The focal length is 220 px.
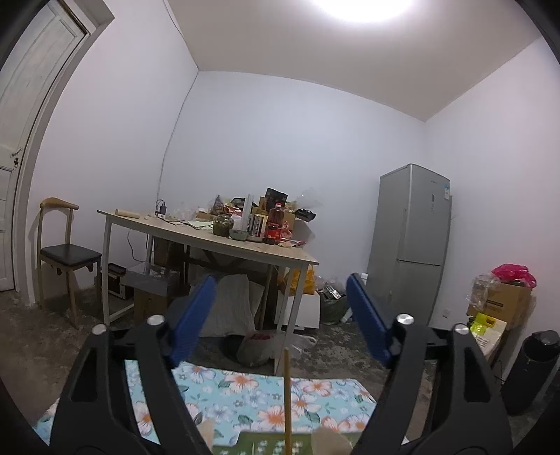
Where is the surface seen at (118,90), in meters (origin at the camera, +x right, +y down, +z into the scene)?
(-1.348, -1.097, 1.133)

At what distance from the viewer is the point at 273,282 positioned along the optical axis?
5.968 ft

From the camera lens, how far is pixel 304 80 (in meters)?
2.398

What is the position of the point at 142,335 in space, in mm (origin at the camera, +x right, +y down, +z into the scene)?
(-58, 47, 67)

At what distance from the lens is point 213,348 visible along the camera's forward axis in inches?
45.82

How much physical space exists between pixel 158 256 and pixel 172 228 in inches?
31.62

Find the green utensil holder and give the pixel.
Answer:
[277,445]

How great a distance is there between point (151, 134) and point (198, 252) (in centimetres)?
136.8

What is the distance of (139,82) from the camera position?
134.8 cm

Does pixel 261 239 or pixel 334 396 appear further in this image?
pixel 261 239

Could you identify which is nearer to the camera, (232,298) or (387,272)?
(232,298)

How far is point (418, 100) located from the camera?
2.093 m

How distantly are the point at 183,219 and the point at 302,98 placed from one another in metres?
2.007

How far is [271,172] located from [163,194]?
129.2cm

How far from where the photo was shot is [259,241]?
1348mm

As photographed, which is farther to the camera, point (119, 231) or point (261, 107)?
point (261, 107)

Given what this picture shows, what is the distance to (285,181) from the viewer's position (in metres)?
2.285

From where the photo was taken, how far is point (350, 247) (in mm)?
2267
